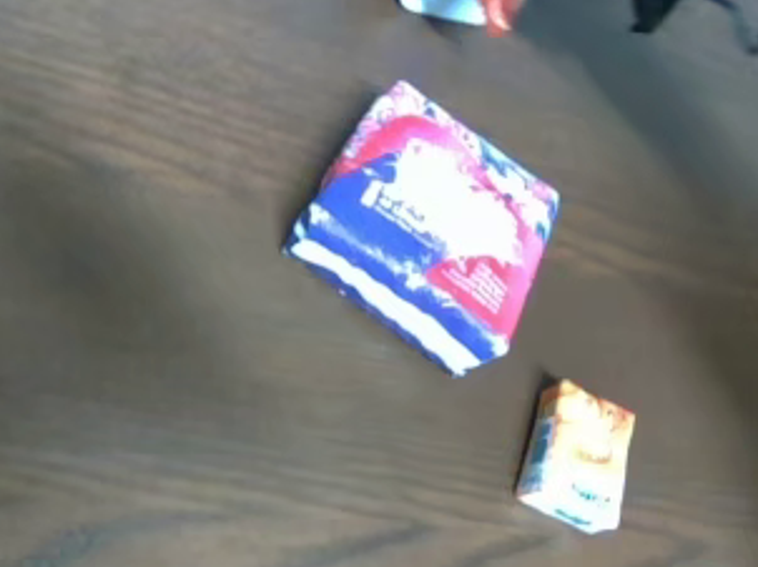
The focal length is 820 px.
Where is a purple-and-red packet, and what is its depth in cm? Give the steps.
Position in the image: (425, 219)
Opposite edges: (338, 161), (524, 297)
Apparent size = √((524 − 338)² + (297 − 161)²) = 230 px
Real size ≈ 13.5 cm
Distance from the camera = focal length × real size / apparent size = 820 × 13.5 / 230 = 48.1 cm
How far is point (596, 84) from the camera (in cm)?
63.1
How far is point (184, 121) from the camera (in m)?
0.482
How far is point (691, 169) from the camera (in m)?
0.637
